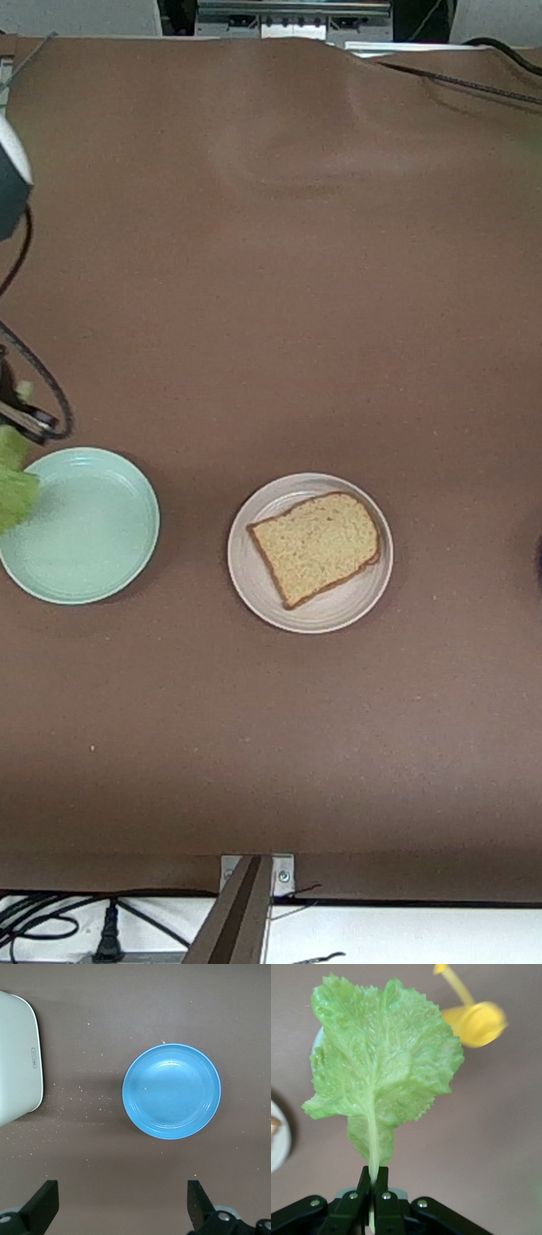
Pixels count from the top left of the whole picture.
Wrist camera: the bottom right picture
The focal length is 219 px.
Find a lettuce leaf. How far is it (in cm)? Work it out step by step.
Position in the image: (380, 1077)
Edges: (314, 1118), (422, 994)
Span in the image = √((422 - 314)² + (1118 - 994)²) = 164 px
True span ≈ 11.5 cm
Distance from the camera = focal length × true span / span in the image = 219 × 11.5 / 164 = 15.4 cm
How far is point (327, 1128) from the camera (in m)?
0.427
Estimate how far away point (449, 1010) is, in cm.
33.9
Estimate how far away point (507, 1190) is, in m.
0.512
